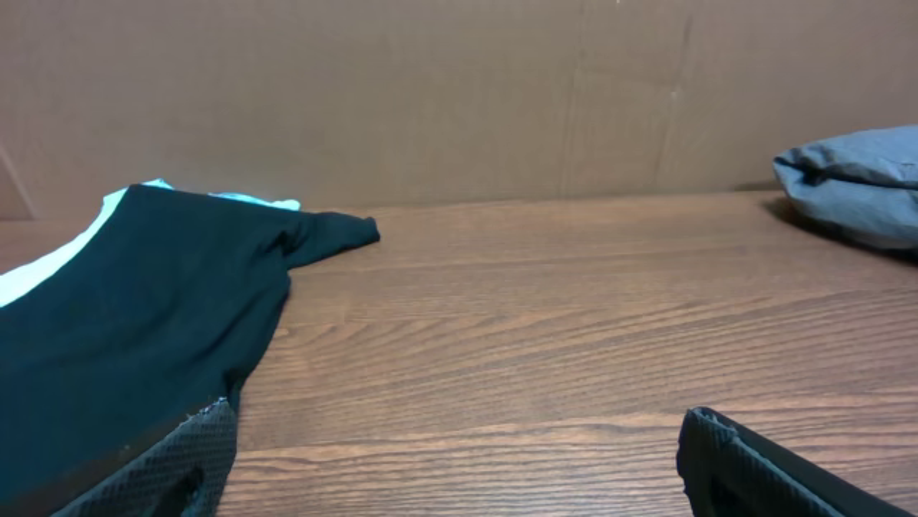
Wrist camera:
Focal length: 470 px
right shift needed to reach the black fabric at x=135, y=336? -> no
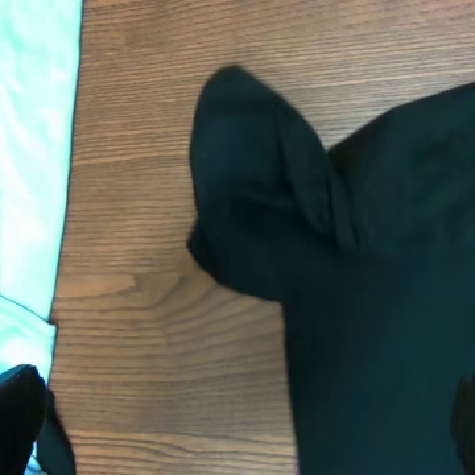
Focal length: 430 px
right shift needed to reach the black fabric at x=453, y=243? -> yes
